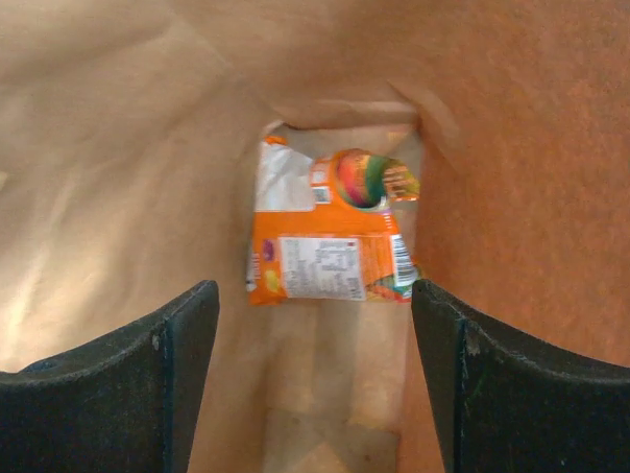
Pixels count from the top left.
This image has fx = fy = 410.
Input: Can you tell if the point at [144, 362] is more than 10 cm away from the camera?
Output: No.
Input: What distance separates the point at [319, 81] from the point at [604, 417]?
Output: They're about 23.2 cm apart.
Input: 20 cm — is the point at [219, 459] closer than that to the camera?
Output: No.
Input: Which one is closer up, the point at [319, 81] or the point at [604, 417]?
Output: Going with the point at [604, 417].
Input: If you stretched a string from the point at [219, 459] straight to the point at [186, 282], how long would it be?
Output: 14.1 cm or so.
